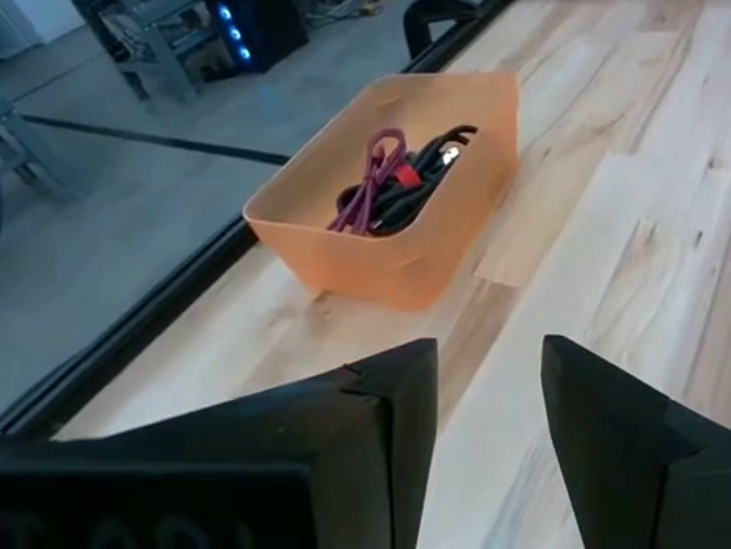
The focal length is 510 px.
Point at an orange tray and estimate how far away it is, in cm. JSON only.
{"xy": [392, 272], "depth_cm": 29.7}
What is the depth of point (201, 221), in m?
2.203
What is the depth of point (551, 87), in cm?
48.0
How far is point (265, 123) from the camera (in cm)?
278.6
